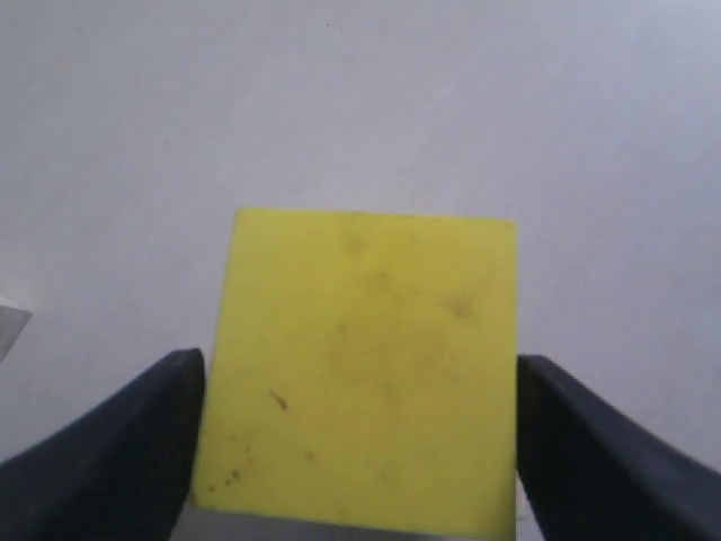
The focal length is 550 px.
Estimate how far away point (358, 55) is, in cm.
28.6
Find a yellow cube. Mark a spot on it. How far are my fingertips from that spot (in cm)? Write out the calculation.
Where the fingertips would meet: pixel (366, 393), depth ≈ 12.0 cm
Yellow cube: pixel (362, 400), depth ≈ 9.9 cm
Forward = object depth − fingertip depth = 9.9 − 12.0 = -2.1 cm
Right of the fingertips ≈ -0.1 cm
Down from the fingertips ≈ -0.4 cm
Total distance = √(forward² + right² + down²) = √((-2.1)² + (-0.1)² + (-0.4)²) = 2.1 cm
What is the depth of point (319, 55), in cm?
28.7
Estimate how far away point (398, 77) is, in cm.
28.1
